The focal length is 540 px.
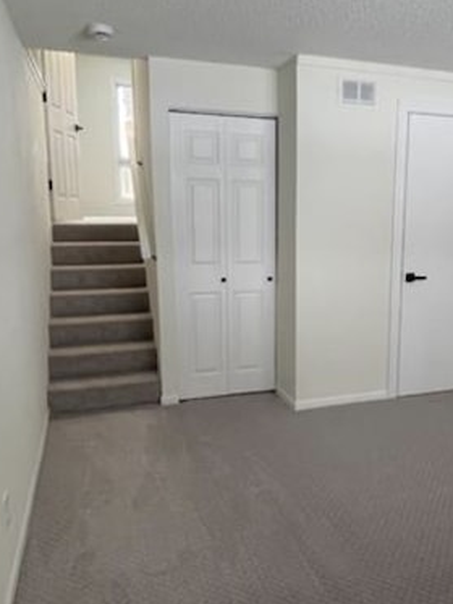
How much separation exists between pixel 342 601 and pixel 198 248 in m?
2.60

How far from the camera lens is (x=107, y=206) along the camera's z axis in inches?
290

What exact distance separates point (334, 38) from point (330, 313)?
177cm

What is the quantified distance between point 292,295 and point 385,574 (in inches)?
82.6

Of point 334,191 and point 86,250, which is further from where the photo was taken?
point 86,250

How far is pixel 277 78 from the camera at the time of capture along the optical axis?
3907 mm

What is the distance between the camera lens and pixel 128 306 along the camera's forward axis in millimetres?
4725

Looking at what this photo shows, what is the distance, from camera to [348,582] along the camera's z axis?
205 centimetres

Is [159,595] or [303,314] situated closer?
[159,595]

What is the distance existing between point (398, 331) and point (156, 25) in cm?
256

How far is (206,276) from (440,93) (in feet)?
7.03

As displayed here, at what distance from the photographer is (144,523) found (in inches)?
101

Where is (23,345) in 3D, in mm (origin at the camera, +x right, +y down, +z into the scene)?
(-952, 214, 2838)

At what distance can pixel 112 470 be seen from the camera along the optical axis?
3.12 metres

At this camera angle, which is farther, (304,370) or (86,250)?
(86,250)

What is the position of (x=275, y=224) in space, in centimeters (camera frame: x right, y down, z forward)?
(40, -59, 411)

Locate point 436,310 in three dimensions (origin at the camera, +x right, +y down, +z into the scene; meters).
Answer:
(1.65, 0.06, 4.03)

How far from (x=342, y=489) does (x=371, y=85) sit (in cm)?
264

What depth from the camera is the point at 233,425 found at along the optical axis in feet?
12.0

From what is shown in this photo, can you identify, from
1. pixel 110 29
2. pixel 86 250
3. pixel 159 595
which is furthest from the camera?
pixel 86 250

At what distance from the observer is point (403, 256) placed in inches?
153

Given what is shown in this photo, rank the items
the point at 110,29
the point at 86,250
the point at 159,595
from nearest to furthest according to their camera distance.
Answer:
the point at 159,595 < the point at 110,29 < the point at 86,250

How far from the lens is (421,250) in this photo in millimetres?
3910
